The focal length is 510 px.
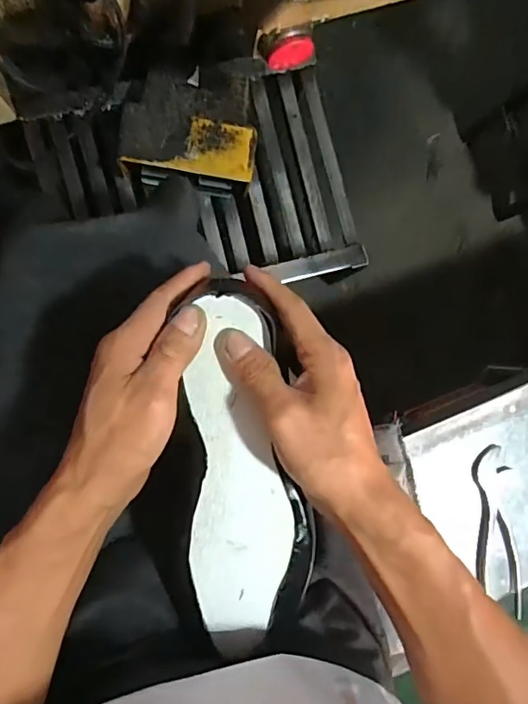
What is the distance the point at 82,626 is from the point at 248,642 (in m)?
0.118

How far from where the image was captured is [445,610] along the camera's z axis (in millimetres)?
288

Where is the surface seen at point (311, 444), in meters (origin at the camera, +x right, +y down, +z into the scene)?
(0.028, 0.053, 0.295)

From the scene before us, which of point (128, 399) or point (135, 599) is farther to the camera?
point (135, 599)

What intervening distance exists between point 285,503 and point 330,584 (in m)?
0.117

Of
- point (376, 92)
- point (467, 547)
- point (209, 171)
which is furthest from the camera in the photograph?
point (376, 92)

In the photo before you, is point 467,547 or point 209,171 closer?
point 467,547

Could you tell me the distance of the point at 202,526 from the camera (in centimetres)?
34.5

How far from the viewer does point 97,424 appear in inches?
11.41

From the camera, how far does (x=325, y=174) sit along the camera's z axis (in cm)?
105.8

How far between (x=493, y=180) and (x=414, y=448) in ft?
3.258

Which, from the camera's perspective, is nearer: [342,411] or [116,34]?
[342,411]

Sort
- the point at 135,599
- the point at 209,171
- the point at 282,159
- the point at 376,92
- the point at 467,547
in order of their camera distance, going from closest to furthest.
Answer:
the point at 135,599 < the point at 467,547 < the point at 209,171 < the point at 282,159 < the point at 376,92

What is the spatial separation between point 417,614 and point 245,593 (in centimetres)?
11.8

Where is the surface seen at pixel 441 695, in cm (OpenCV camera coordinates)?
(10.2, 19.8, 29.4)

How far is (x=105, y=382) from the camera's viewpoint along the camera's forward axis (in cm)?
29.5

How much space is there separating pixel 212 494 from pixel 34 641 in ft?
0.428

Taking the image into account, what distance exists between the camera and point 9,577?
0.934 feet

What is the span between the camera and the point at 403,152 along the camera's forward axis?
1.331 metres

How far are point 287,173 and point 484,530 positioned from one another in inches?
29.96

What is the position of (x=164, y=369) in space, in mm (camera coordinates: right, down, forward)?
(-59, 10, 303)

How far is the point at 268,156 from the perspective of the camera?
1043 mm

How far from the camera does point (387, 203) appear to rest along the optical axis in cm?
135.9
